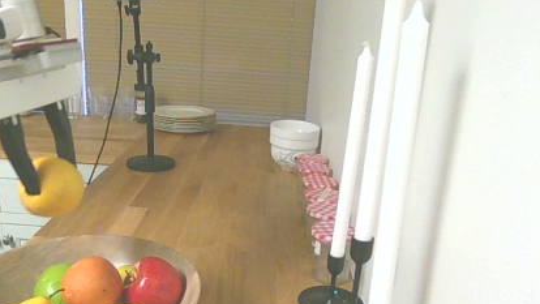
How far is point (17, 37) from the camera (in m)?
0.57
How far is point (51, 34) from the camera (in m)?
0.68
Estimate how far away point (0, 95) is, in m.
0.57
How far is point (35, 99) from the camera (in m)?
0.62
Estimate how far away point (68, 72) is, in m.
0.69
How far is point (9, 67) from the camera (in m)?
0.59
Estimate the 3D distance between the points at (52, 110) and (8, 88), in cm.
8.7
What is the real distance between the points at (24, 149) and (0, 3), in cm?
16.3
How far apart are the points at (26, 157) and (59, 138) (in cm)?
7.5
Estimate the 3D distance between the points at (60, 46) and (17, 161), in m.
0.17
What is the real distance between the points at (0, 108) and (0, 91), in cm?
1.9
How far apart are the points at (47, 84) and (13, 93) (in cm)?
6.3
